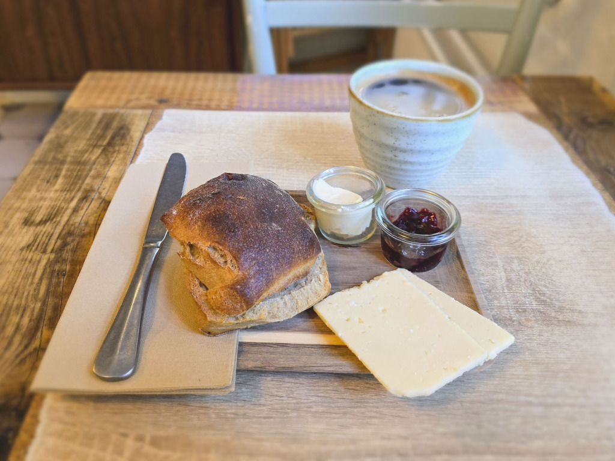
Straight-line distance, the slice of cheese at <401, 334> to the glass jar of jam at <415, 228>? Report lengths in mm. 94 millimetres
By what amount is the ceramic cup at <408, 133> deeper than the butter knife at <136, 295>? Report lengths in mm. 79 millimetres
the depth at the glass jar of jam at <415, 228>? Report lengths in mm. 451 millimetres
How far does the beige napkin lie from the point of view of this shot? Report lengths in mm. 407 millimetres
Does the gap between the lens and the crusty bread roll at <248, 252> exceed 550 millimetres? Return a boolean. false
From the camera's viewpoint, is the spot at pixel <171, 330> closer in than the spot at pixel <315, 111>? Return a boolean. true
What distance is there between the beige napkin at <162, 312> and the spot at pixel <318, 189>? Report lengths in mm. 147 millimetres
